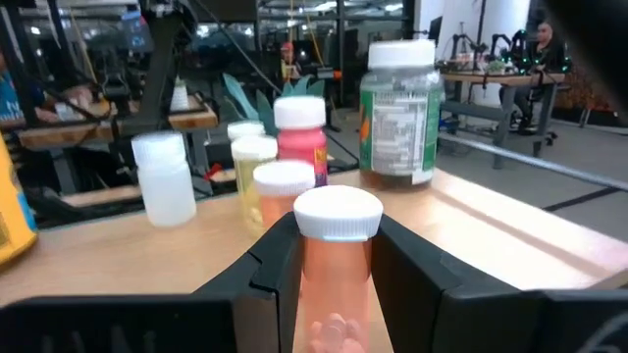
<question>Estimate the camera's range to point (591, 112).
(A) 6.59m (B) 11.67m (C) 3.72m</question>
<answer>(C) 3.72m</answer>
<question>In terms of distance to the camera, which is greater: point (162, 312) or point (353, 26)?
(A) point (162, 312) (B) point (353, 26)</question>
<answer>(B) point (353, 26)</answer>
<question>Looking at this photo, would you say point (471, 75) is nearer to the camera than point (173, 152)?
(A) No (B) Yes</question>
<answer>(A) No</answer>
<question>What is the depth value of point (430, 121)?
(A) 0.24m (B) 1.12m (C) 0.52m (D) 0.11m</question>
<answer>(A) 0.24m</answer>
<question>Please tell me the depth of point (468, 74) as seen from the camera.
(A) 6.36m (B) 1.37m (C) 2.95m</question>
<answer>(C) 2.95m</answer>
